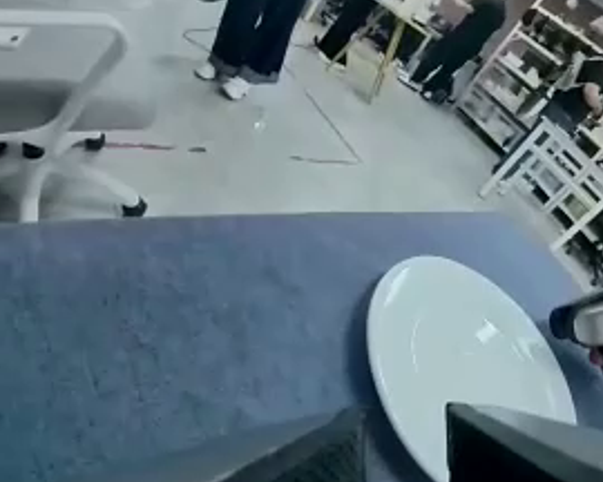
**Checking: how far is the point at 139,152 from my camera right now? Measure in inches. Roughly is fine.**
44 inches

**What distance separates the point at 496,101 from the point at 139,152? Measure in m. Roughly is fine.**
4.16 meters

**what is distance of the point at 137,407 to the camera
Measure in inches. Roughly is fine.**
4 inches

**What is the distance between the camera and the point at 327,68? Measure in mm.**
2684 millimeters

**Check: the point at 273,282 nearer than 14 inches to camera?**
Yes

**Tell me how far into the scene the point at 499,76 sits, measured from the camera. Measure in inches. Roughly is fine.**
140 inches

